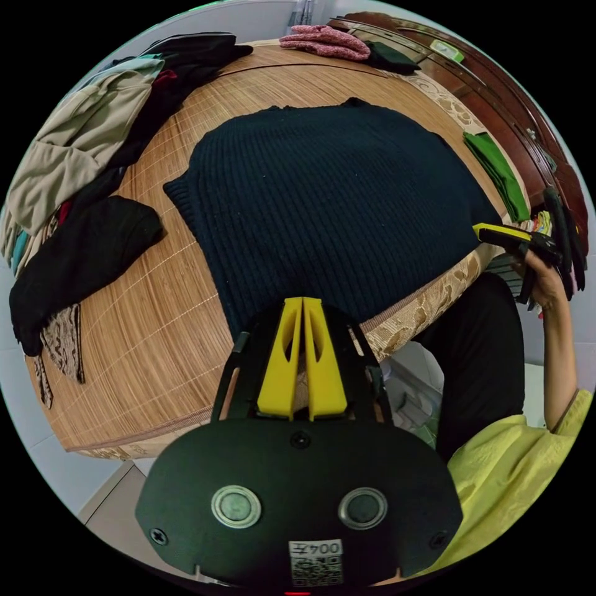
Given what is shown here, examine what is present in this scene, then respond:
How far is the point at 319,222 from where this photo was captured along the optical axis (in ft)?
0.609

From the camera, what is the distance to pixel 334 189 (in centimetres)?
19.1

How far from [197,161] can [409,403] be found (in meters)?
1.337

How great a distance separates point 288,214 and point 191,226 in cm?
12.0

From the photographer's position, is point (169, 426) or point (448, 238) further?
point (448, 238)

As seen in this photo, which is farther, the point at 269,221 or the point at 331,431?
the point at 269,221

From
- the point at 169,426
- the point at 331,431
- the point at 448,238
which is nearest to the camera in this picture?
the point at 331,431

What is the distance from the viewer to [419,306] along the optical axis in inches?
9.05

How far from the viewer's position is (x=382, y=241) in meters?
0.191

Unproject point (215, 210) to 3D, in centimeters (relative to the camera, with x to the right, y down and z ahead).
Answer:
(-9.8, -10.7, 17.4)

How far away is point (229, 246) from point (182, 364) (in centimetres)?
16.0

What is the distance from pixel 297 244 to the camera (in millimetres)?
182

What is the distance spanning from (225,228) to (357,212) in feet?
0.516

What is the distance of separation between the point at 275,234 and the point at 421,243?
197 millimetres

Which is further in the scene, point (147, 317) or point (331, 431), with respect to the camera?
point (147, 317)

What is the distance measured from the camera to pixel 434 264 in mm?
206

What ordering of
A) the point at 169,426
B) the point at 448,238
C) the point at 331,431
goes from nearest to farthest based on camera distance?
the point at 331,431 → the point at 169,426 → the point at 448,238

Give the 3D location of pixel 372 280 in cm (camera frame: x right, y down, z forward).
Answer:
(8.3, -2.6, 19.0)

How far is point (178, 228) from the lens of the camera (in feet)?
0.657

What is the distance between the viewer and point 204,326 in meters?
0.197

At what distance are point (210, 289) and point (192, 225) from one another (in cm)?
8.4

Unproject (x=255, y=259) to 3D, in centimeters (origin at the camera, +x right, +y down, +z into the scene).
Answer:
(-4.8, -4.8, 18.4)

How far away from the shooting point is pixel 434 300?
23.5 cm
